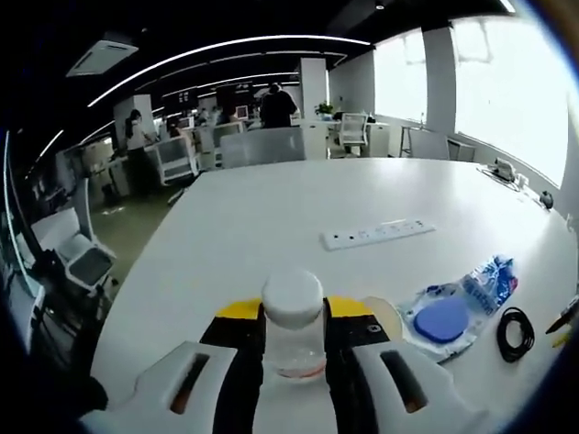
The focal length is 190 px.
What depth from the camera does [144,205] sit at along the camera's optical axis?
8.268ft

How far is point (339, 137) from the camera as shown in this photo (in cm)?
291.3

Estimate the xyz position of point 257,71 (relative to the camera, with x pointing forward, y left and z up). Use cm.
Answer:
(433.4, 95.1, 414.6)

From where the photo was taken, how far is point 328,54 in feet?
13.042

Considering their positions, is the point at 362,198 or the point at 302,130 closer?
the point at 362,198

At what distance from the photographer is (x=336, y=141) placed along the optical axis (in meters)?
3.140

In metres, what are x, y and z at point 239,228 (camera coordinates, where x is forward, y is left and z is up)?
(0.450, 0.117, -0.026)

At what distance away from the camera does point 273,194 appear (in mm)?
590

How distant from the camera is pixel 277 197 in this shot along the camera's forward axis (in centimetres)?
57.0

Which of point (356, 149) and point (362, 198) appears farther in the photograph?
point (356, 149)

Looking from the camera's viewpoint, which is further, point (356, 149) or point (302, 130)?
point (356, 149)

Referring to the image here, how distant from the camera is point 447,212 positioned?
43.7 centimetres

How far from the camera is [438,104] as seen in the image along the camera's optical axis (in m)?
1.857

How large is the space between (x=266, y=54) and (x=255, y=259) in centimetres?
556.9

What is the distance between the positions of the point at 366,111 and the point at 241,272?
499.7 centimetres

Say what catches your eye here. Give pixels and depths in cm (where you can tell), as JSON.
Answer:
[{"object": "white table", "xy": [289, 206], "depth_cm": 51.9}, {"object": "clear bag", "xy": [470, 294]}, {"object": "pen", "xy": [565, 317]}, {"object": "blue packet", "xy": [492, 278]}, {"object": "black cable coil", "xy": [514, 333]}, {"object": "small clear bottle", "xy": [293, 336]}]

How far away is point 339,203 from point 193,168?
2.177m

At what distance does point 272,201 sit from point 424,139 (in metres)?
1.282
